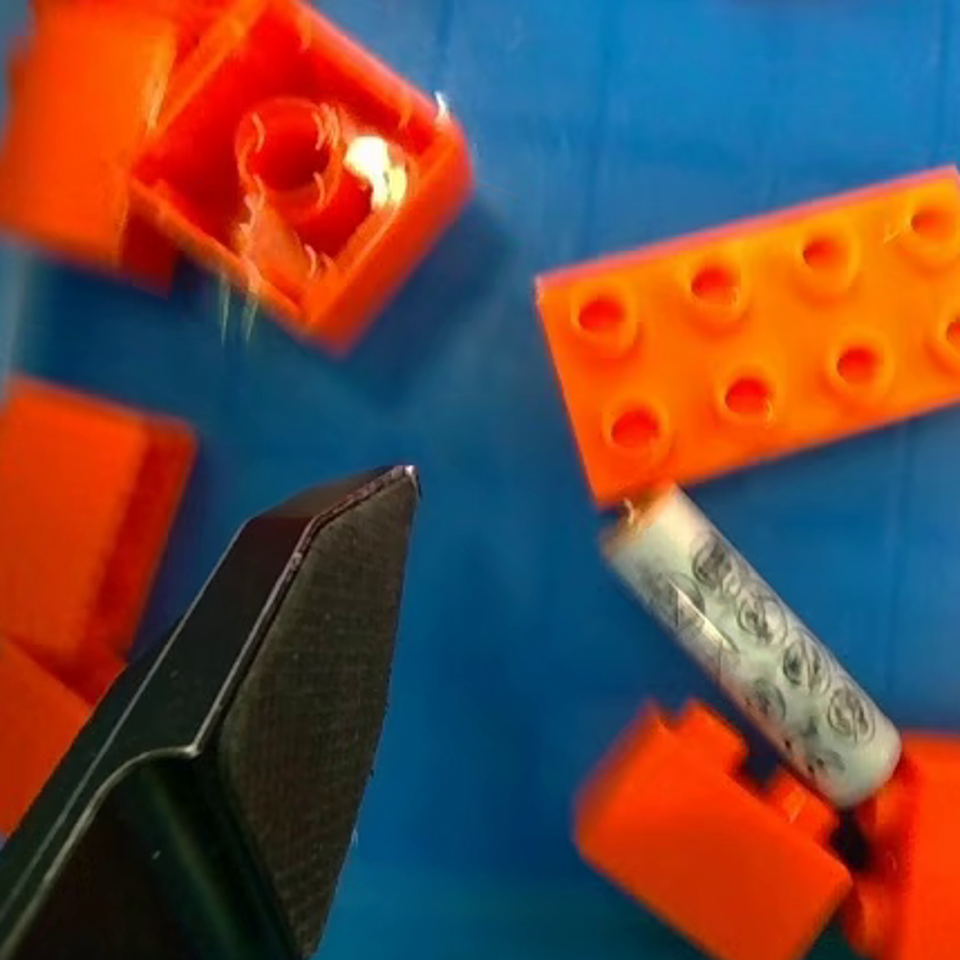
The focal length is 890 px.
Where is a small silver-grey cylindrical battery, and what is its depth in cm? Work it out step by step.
Pixel: (670, 553)
Edges: (627, 510), (883, 785)
Size in the image = sqrt((883 - 627)**2 + (785 - 510)**2) = 376 px
Actual size ~ 4.9 cm
Depth = focal length * actual size / size in the image = 890 * 4.9 / 376 = 11.6 cm
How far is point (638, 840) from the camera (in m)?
0.109
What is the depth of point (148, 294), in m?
0.124
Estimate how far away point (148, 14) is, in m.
0.117
